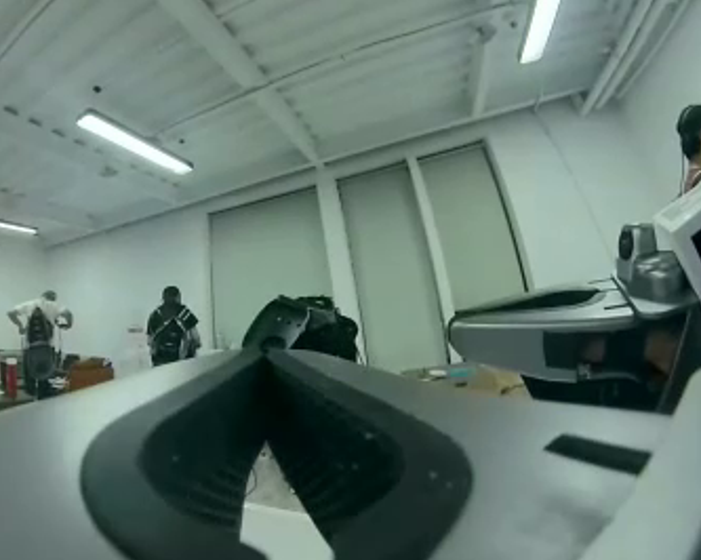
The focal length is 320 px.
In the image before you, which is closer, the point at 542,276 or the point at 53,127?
the point at 53,127

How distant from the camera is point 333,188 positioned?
3.605m

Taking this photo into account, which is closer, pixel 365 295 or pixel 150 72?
pixel 150 72

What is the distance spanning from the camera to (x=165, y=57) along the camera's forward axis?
1568 millimetres

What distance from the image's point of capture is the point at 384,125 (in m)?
3.271

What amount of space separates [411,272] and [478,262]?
2.275ft

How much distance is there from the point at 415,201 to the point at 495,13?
6.733 feet

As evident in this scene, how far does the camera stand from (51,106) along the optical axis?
5.174 ft

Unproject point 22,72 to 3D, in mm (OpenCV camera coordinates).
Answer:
(-2253, -1354, 1138)

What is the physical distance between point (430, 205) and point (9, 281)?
6.749 metres

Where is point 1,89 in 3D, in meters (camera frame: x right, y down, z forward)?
(-2.572, -1.300, 1.168)

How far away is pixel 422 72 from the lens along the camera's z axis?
8.099 feet

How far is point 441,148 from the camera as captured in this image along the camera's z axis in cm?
337.3

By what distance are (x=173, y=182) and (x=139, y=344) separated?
218.1 centimetres

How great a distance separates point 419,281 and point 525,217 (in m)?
1.234

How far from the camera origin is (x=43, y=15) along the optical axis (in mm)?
847

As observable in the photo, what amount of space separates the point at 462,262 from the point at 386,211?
96.1 centimetres

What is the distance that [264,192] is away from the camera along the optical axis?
3830 millimetres

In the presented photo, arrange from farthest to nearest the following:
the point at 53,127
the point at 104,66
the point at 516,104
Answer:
1. the point at 516,104
2. the point at 53,127
3. the point at 104,66

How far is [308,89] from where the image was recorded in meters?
2.381

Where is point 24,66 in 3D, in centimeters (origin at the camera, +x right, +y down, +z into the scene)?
(-218.1, -136.5, 110.0)

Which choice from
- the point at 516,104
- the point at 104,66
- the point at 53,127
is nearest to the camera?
the point at 104,66
